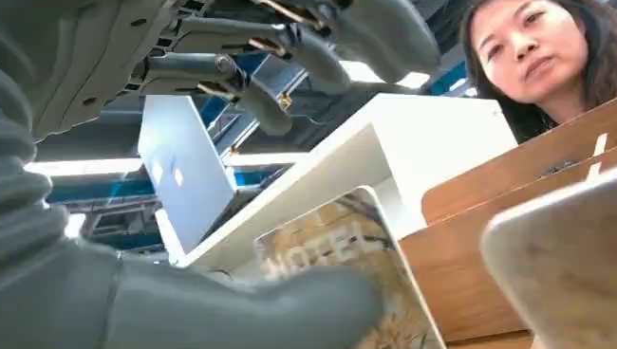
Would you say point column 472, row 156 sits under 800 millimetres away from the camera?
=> Yes
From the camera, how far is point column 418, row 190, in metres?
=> 0.28 metres
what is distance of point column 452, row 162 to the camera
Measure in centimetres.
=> 31 centimetres
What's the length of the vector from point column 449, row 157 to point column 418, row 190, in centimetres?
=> 5 centimetres
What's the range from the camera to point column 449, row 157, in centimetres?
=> 31 centimetres
